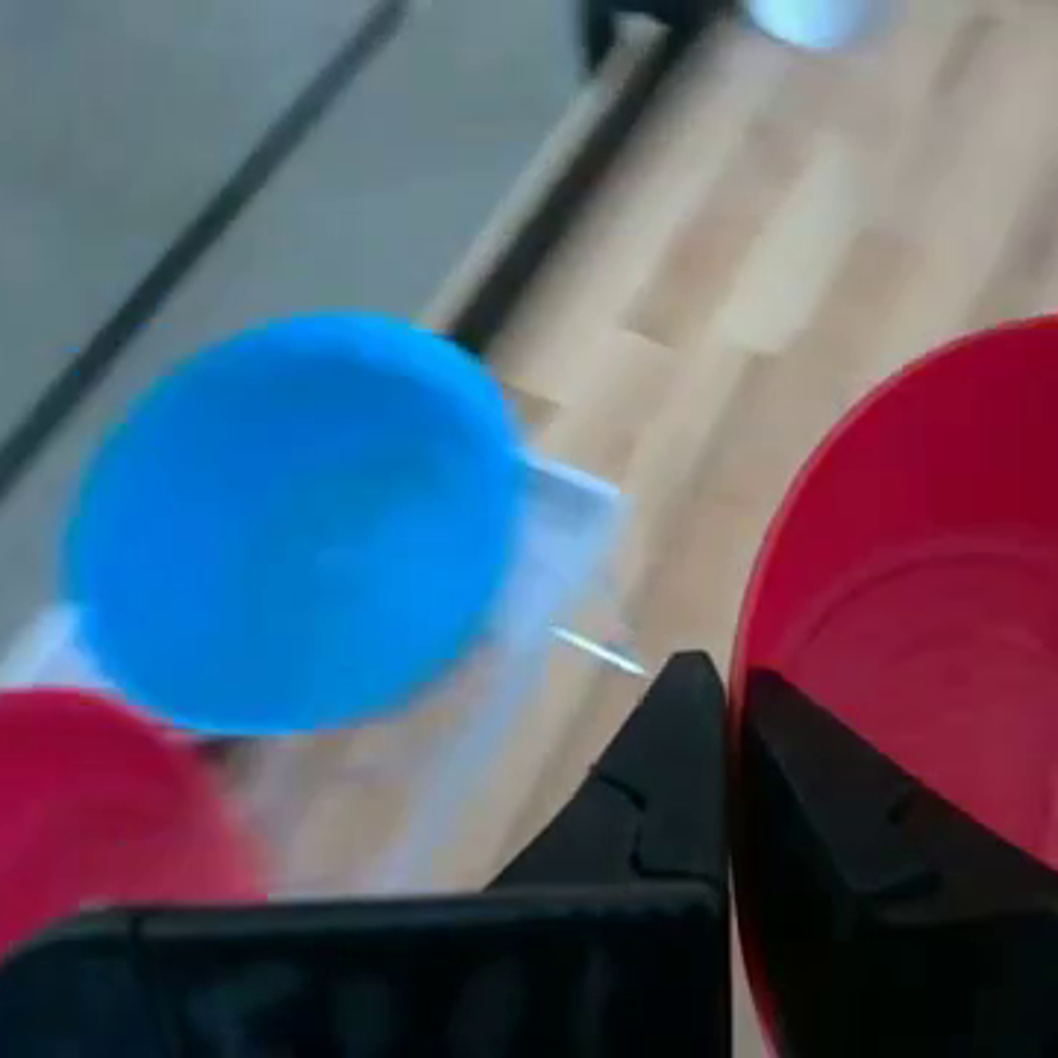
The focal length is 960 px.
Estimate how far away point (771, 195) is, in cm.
52.0
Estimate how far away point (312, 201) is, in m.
1.768
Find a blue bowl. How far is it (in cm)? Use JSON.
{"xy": [286, 548], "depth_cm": 28.5}
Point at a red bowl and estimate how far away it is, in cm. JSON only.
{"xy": [33, 809], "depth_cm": 24.5}
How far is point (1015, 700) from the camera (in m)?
0.152
